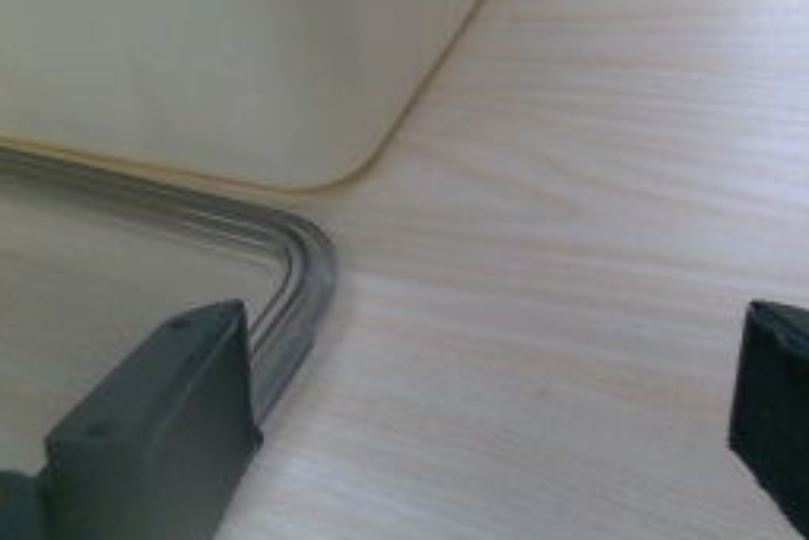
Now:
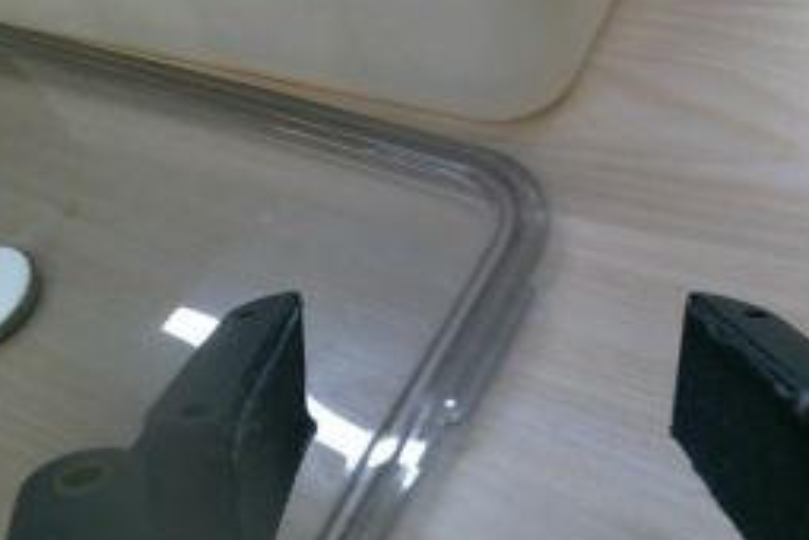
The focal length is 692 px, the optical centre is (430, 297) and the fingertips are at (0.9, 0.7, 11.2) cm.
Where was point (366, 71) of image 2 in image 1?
[168, 142]
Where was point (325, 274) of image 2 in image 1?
[108, 337]
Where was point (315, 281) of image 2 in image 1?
[97, 343]
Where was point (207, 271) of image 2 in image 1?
out of view
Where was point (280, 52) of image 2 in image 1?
[87, 126]
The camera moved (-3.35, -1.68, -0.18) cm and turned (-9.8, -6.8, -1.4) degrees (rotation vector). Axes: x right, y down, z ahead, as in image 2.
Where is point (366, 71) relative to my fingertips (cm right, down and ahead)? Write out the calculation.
Match in image 1: (168, 142)
Lens distortion: small
Corrected for the turn = (168, 142) rotated by (9.8, 6.8, 1.4) degrees = (252, 14)
Shift in x = 252 − 366 = -114 px
Pixels from centre = 252 − 430 = -178 px
Depth = (focal length × move right − pixels from centre × move ahead) ÷ shift = (692 × (-3.35) − (-178) × (-0.18)) ÷ (-114) = (-2318.2 − 32.04) ÷ (-114) = -2350.24 ÷ (-114) = 20.6 cm
Right of the camera = (x − centre x) × depth ÷ focal length = (366 − 430) × 20.6 ÷ 692 = -1.9 cm
Down from the camera = (y − centre y) × depth ÷ focal length = (71 − 297) × 20.6 ÷ 692 = -6.7 cm
From the fingertips = (right, down, depth) − fingertips = (-1.9, -6.7, 20.6) − (0.9, 0.7, 11.2) = (-2.8, -7.4, 9.4) cm
Between the fingers? no
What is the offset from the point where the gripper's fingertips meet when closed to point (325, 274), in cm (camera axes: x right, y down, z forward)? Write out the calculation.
Match in image 1: (108, 337)
Lens distortion: small
Corrected for the turn = (108, 337) rotated by (9.8, 6.8, 1.4) degrees = (202, 212)
Shift in x = 202 − 325 = -123 px
Pixels from centre = 202 − 430 = -228 px
Depth = (focal length × move right − pixels from centre × move ahead) ÷ shift = (692 × (-3.35) − (-228) × (-0.18)) ÷ (-123) = (-2318.2 − 41.04) ÷ (-123) = -2359.24 ÷ (-123) = 19.2 cm
Right of the camera = (x − centre x) × depth ÷ focal length = (325 − 430) × 19.2 ÷ 692 = -2.9 cm
Down from the camera = (y − centre y) × depth ÷ focal length = (274 − 297) × 19.2 ÷ 692 = -0.6 cm
From the fingertips = (right, down, depth) − fingertips = (-2.9, -0.6, 19.2) − (0.9, 0.7, 11.2) = (-3.8, -1.3, 8.0) cm
Between the fingers? no
